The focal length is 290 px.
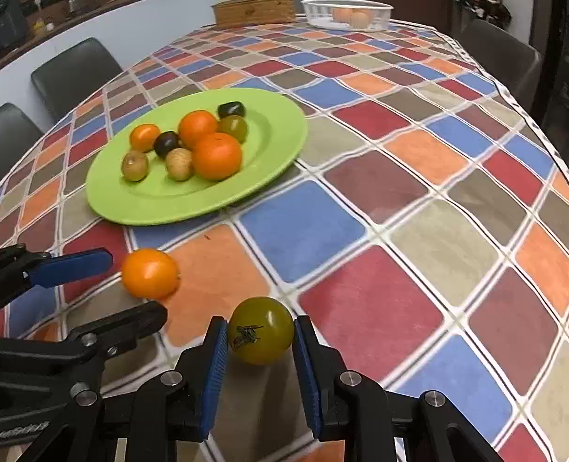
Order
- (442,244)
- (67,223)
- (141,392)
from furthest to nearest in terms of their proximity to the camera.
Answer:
(67,223), (442,244), (141,392)

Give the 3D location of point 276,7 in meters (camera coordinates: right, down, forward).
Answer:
(-0.007, -0.693, 0.694)

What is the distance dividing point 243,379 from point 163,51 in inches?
34.01

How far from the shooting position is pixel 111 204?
0.207 m

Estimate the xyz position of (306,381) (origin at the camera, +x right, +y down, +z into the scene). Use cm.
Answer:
(0.8, 4.8, 8.4)

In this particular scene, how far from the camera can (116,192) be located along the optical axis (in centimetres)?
22.3

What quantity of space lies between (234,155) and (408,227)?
137mm

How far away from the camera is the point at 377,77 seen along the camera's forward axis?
14.62 inches

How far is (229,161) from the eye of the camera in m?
0.210

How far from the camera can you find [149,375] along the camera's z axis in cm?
13.5

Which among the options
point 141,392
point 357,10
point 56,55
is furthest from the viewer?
point 56,55

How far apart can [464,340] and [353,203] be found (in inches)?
4.80

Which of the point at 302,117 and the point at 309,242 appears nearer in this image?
the point at 309,242

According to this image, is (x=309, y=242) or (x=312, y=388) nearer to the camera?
(x=312, y=388)

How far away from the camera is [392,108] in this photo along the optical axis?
11.86 inches

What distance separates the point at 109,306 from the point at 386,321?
0.582 ft

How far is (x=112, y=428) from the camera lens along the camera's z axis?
0.056 meters

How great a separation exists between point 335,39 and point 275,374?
2.161 ft

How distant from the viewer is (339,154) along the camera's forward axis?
0.808 ft

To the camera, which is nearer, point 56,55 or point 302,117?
point 302,117

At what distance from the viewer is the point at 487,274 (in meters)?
0.160

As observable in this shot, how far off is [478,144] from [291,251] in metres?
0.248

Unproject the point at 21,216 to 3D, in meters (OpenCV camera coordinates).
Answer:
(-0.328, -0.024, 0.249)
